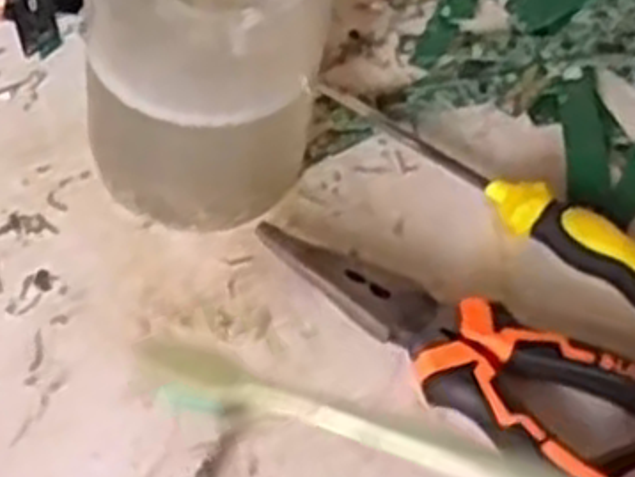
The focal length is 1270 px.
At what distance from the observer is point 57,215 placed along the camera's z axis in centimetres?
41.9

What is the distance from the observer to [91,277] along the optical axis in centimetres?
40.6

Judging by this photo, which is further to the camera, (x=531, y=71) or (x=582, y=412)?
(x=531, y=71)

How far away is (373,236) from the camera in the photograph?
43.4cm

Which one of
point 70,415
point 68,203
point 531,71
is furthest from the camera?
point 531,71

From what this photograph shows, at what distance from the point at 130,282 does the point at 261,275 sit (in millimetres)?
43

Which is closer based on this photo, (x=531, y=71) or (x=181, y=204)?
(x=181, y=204)

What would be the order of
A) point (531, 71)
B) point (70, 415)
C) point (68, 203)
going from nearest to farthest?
1. point (70, 415)
2. point (68, 203)
3. point (531, 71)

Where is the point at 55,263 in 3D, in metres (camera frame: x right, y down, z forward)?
(-0.085, 0.008, 0.407)

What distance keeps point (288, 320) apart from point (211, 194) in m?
0.047

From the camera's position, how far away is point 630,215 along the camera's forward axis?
442 mm

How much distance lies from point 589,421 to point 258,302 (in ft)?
0.359

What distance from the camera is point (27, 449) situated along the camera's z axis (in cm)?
36.5

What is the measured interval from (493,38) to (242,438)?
0.637 feet

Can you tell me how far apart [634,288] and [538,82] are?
9.2 centimetres

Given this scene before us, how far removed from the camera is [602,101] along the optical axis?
484 mm

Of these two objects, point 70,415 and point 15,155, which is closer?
point 70,415

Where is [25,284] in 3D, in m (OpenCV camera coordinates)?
(-0.094, 0.015, 0.401)

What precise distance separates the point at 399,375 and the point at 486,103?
0.388 ft

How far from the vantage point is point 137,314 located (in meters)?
0.399

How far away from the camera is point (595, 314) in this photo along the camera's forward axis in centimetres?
42.0

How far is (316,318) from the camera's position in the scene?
409 millimetres

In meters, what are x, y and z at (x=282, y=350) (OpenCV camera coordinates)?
(-0.011, 0.035, 0.403)
